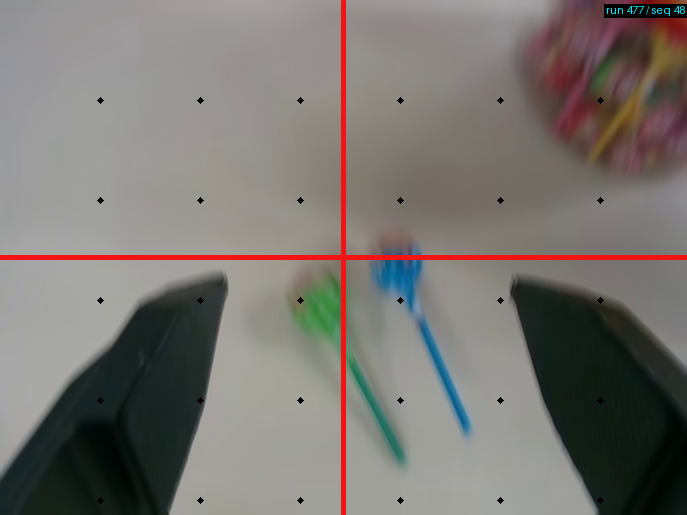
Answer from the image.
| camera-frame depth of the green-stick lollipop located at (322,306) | 19 centimetres |
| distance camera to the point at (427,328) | 19 centimetres |
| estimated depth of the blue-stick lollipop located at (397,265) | 19 centimetres |
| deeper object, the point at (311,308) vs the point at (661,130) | the point at (661,130) |
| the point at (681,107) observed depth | 21 centimetres |
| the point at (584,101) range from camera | 24 centimetres |
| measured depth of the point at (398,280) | 19 centimetres |
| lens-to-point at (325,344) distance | 18 centimetres |
